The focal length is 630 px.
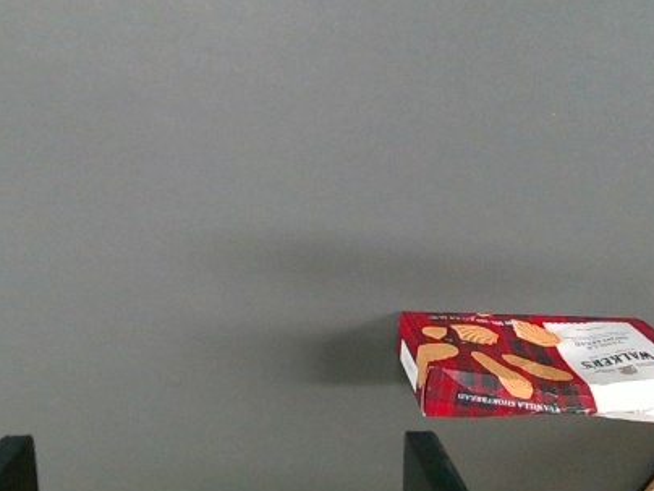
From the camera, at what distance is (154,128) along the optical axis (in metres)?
0.497

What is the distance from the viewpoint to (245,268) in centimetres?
53.5

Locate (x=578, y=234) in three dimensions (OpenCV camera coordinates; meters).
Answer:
(0.210, -0.010, 0.551)

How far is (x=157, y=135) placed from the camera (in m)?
0.498

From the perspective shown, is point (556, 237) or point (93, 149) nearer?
point (93, 149)

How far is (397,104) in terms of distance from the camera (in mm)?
509

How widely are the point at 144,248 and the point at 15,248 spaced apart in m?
0.112

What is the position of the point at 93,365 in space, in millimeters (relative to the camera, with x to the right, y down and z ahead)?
(-211, 108, 548)

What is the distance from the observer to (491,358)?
0.495 metres

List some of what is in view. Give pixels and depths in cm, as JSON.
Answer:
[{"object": "dark-red carton", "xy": [552, 365], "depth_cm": 50.9}]

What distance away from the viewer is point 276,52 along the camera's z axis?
19.26 inches

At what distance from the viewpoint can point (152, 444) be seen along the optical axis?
0.574 m

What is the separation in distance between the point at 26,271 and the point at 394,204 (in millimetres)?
320

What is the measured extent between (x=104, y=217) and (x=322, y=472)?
310 millimetres

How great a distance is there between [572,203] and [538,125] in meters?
0.073

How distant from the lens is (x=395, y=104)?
508 millimetres

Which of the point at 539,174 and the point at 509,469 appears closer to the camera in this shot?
the point at 539,174

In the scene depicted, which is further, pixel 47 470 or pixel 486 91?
pixel 47 470
